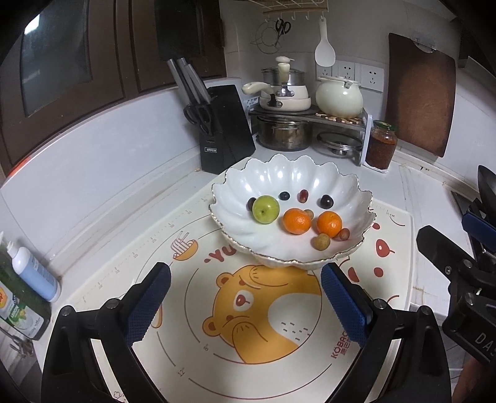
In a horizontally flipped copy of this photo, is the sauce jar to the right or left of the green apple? left
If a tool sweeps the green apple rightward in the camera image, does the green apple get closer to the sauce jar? yes
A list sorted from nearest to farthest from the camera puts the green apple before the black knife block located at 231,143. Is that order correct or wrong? correct
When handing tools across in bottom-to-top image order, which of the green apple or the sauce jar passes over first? the green apple
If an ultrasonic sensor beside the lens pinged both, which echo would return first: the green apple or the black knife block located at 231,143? the green apple
